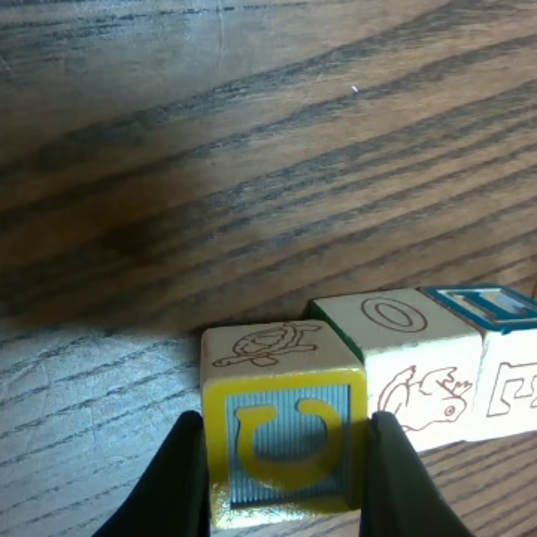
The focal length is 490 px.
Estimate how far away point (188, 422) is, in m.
0.088
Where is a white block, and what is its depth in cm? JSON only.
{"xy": [531, 334], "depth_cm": 11.5}
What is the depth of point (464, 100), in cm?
12.2
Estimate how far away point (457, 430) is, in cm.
11.6
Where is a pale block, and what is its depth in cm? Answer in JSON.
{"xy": [418, 348], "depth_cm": 10.5}
